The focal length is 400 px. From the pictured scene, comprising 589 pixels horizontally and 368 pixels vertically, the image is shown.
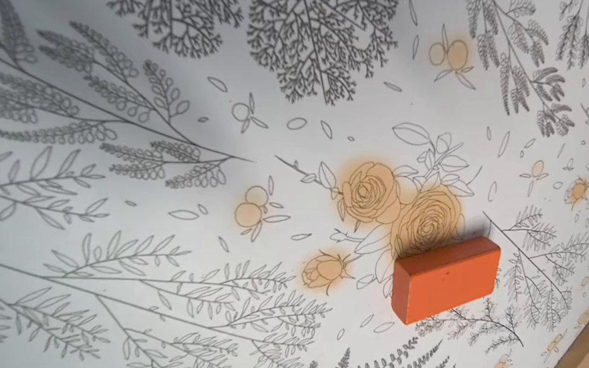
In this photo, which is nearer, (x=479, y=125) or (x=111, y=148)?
(x=111, y=148)

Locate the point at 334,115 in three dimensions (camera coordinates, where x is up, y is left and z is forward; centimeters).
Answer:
(2.5, -1.7, 15.6)

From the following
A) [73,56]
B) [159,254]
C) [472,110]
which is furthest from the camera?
[472,110]

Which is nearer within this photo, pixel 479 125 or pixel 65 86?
pixel 65 86

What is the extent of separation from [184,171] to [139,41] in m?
0.04

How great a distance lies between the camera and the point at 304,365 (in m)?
0.20

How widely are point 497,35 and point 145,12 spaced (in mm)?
136

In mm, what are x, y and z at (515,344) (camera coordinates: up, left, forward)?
(-111, -163, 258)

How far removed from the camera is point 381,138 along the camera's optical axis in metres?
0.17

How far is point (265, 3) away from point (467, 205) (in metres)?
0.13

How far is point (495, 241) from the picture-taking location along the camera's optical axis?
0.21 metres

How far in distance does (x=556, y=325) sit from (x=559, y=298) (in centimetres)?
2.8

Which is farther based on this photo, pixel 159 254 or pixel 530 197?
pixel 530 197

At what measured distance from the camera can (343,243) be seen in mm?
178

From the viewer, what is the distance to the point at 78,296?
5.95 inches

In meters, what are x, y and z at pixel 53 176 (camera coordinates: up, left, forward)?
(0.001, 0.069, 0.137)

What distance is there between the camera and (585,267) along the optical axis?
256mm

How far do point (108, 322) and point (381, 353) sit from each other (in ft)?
0.44

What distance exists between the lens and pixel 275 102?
0.15m

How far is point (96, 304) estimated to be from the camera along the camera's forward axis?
0.505ft

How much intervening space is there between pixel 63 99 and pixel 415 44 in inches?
4.66

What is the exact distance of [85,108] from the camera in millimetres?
133

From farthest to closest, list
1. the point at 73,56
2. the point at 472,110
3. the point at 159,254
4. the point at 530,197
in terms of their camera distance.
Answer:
the point at 530,197 > the point at 472,110 > the point at 159,254 > the point at 73,56
